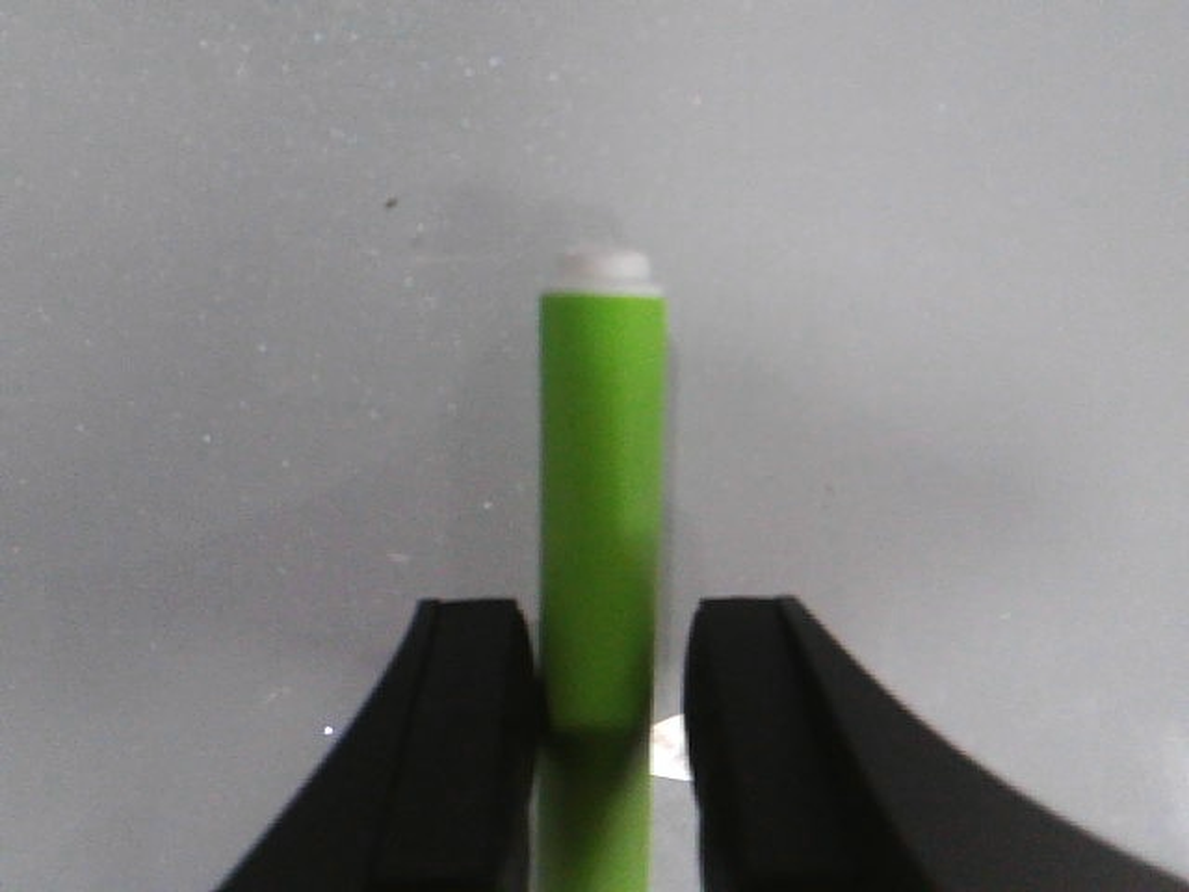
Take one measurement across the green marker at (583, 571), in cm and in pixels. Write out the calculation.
Actual size ≈ 1.4 cm
Edges: (540, 571), (659, 572)
Size in pixels = √((659 − 540)² + (572 − 571)²) = 119 px
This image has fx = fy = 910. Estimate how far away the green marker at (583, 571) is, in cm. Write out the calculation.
Distance = focal length × actual size ÷ size in pixels = 910 × 1.4 ÷ 119 = 10.7 cm
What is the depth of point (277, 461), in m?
0.121
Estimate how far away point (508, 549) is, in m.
0.123
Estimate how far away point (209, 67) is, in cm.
11.4
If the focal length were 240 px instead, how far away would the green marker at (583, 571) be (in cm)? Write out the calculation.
Distance = focal length × actual size ÷ size in pixels = 240 × 1.4 ÷ 119 = 2.8 cm
